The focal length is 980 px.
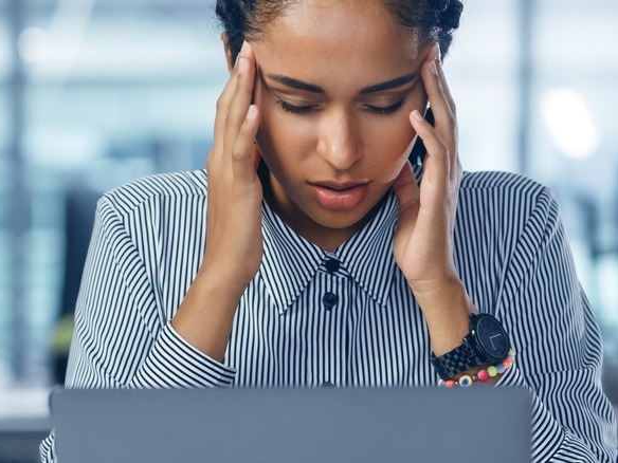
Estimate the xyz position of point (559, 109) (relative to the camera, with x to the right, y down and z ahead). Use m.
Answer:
(1.40, -0.68, 5.49)

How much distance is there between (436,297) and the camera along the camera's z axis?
1.27 meters

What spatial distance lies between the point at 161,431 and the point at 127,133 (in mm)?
5195

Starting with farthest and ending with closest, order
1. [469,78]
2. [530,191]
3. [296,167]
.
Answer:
1. [469,78]
2. [530,191]
3. [296,167]

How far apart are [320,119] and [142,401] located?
56cm

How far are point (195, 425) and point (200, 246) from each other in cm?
72

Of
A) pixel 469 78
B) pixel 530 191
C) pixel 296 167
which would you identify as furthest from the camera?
pixel 469 78

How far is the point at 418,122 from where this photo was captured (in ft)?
4.17

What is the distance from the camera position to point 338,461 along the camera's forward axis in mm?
736

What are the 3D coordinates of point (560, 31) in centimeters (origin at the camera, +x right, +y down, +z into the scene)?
(140, -112, 547)

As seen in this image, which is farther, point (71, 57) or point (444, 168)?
point (71, 57)

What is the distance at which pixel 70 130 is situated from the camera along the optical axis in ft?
19.0

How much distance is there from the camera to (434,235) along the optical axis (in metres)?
1.29

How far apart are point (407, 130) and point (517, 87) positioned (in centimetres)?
434

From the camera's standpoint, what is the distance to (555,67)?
5.47 m

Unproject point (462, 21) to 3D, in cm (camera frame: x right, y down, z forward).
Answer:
(23, -31, 145)

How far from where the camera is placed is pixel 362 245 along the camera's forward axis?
1.42 metres

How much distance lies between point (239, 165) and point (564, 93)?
4520 mm

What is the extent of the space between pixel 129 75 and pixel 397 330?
4612 mm

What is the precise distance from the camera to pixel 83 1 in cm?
573

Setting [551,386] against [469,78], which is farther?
[469,78]

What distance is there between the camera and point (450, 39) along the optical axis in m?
1.39

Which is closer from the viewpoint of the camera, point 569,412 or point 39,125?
point 569,412
